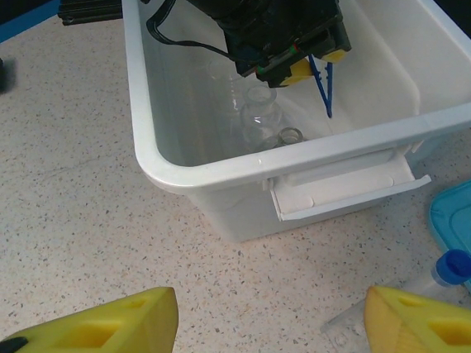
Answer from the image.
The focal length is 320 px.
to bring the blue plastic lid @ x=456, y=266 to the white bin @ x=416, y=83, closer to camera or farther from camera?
farther
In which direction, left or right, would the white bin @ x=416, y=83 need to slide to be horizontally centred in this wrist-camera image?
left
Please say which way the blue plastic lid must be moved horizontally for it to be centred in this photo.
left
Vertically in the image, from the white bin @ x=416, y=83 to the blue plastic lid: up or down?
down
